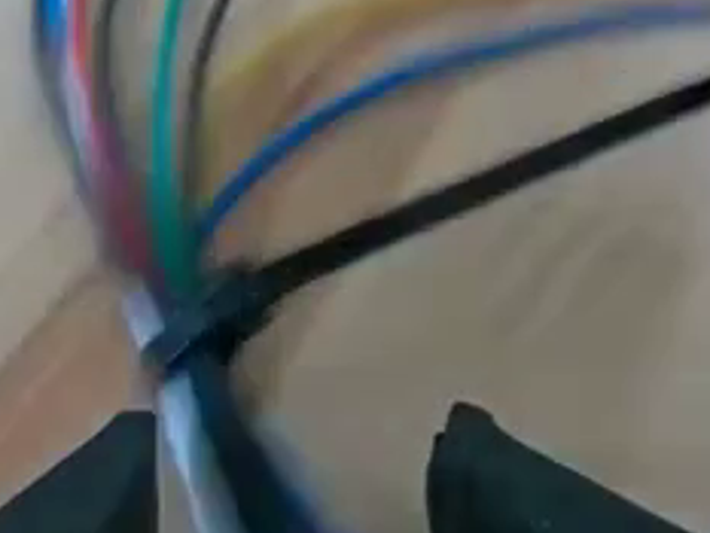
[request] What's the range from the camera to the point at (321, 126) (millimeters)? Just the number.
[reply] 157
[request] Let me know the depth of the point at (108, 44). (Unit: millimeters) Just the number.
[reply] 156
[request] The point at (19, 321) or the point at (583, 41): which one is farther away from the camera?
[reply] point at (583, 41)
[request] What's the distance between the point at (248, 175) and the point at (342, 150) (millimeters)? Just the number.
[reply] 17
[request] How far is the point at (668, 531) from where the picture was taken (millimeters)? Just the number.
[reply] 80
